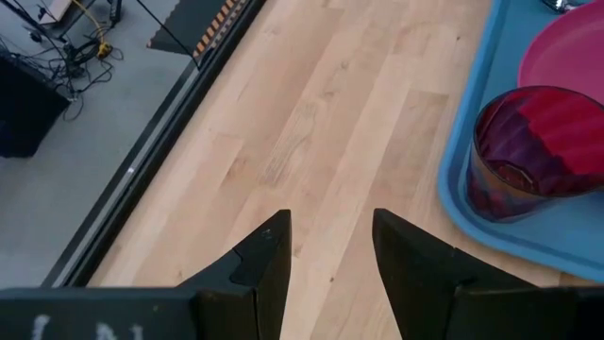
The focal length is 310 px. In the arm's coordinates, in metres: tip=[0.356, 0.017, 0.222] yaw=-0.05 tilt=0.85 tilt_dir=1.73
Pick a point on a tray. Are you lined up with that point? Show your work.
Tray: pixel (458, 186)
Spot straight below the gripper: (369, 294)
Error right in the picture ~ 0.104 m
Error up in the picture ~ 0.104 m
Picture right, in the arm's axes = (cos(yaw), sin(yaw)) = (cos(-0.05), sin(-0.05)) = (0.999, -0.050)
Picture up, in the arm's axes = (-sin(yaw), cos(yaw)) = (0.050, 0.999)
Move = error right * picture right + error up * picture up = 0.104 * (0.999, -0.050) + 0.104 * (0.050, 0.999) = (0.109, 0.099) m
New position = tip + move = (0.356, 0.017) + (0.109, 0.099) = (0.465, 0.116) m
Distance to move = sqrt(0.109**2 + 0.099**2) = 0.147 m
Lined up (within 0.02 m)? 0.147 >= 0.02, so no
